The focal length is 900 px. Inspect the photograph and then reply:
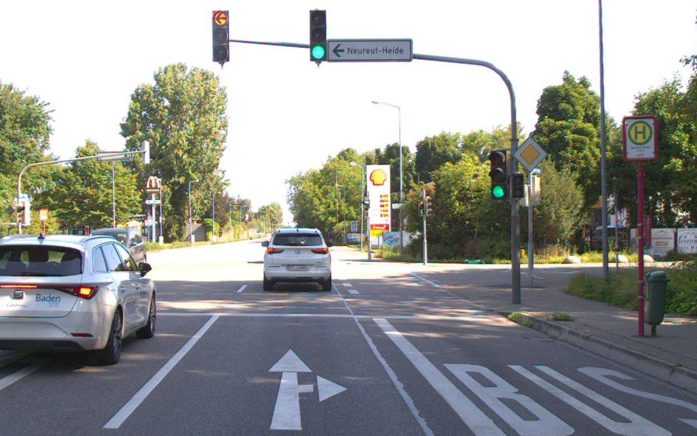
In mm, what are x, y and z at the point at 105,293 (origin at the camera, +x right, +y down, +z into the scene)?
(-2712, 805, 9933)

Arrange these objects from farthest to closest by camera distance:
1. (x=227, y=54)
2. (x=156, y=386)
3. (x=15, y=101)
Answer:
(x=15, y=101)
(x=227, y=54)
(x=156, y=386)

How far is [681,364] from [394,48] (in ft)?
40.4

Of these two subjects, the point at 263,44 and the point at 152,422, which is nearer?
the point at 152,422

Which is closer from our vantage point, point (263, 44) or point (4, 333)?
point (4, 333)

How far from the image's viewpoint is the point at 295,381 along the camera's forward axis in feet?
30.5

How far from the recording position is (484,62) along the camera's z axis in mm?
21194

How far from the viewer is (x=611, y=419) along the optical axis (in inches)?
305

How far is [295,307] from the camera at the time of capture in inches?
723

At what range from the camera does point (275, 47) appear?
810 inches

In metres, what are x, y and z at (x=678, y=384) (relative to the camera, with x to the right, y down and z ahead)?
(3.56, 1.72, 9.80)

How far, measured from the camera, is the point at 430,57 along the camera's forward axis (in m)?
21.1

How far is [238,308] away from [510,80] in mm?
8346

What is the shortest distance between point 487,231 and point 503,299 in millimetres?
25985

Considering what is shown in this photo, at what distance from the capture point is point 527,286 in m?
26.6

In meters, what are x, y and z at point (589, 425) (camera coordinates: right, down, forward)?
(2.01, 1.64, 7.52)

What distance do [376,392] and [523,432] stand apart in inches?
74.5

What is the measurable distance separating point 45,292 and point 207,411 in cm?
281

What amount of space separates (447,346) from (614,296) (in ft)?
34.1

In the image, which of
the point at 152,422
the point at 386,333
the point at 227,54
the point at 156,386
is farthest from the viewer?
the point at 227,54

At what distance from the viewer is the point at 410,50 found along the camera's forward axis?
825 inches

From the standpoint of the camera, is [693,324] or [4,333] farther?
[693,324]

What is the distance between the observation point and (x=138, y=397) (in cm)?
819
